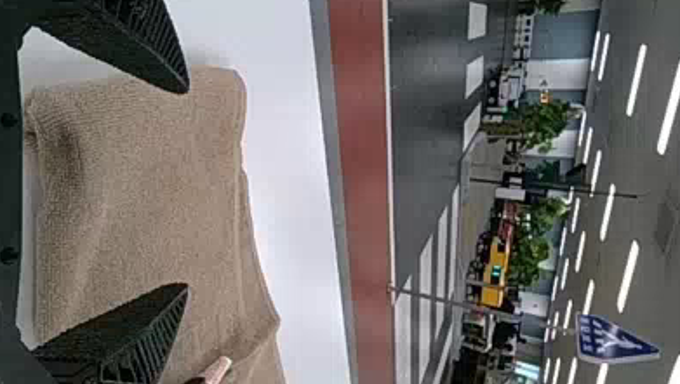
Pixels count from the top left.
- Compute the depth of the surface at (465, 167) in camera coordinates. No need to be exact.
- The depth is 6.3 m.
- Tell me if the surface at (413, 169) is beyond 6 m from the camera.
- no
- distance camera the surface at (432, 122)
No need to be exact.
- Depth: 4.3 m.
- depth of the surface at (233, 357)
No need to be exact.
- The camera is 0.4 m from the surface at (233, 357).
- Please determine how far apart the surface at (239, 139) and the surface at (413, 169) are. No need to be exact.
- Looks like 3.6 m.
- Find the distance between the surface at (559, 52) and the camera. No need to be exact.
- Roughly 11.8 m from the viewpoint.
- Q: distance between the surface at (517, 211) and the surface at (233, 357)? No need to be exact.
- They're about 11.4 m apart.
